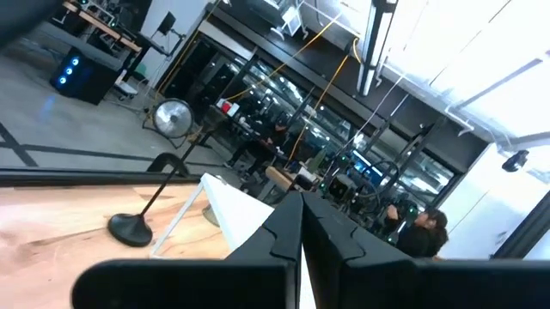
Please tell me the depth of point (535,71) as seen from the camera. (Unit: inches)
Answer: 113.1
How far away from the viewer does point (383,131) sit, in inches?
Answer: 182.4
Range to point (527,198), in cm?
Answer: 387.0
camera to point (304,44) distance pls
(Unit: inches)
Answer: 197.4
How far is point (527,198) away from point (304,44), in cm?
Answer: 416.8
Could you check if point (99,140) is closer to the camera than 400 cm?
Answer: Yes
